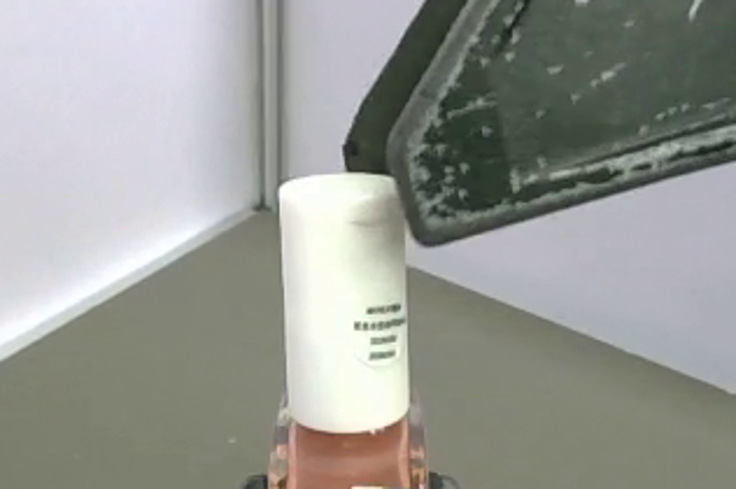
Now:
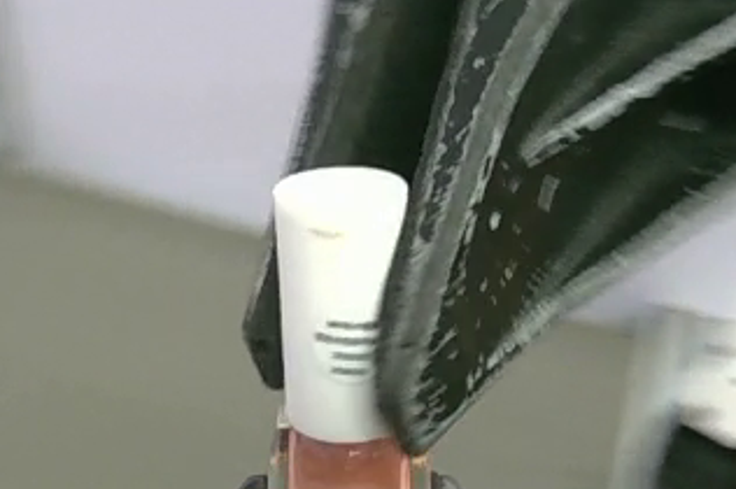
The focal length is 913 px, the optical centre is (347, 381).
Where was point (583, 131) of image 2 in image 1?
moved
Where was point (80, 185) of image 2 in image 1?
hidden
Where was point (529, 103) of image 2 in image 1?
moved
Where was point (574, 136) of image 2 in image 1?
moved
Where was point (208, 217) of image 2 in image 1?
[456, 287]
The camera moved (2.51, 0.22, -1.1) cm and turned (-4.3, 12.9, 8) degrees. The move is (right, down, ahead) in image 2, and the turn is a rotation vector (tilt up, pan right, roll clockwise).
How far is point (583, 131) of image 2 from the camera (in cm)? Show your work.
In image 1: it moved, so can't triangulate
Estimated depth ~ 10.9 cm
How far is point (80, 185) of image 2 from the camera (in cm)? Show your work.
In image 1: hidden, so can't triangulate
Estimated depth ~ 94.5 cm
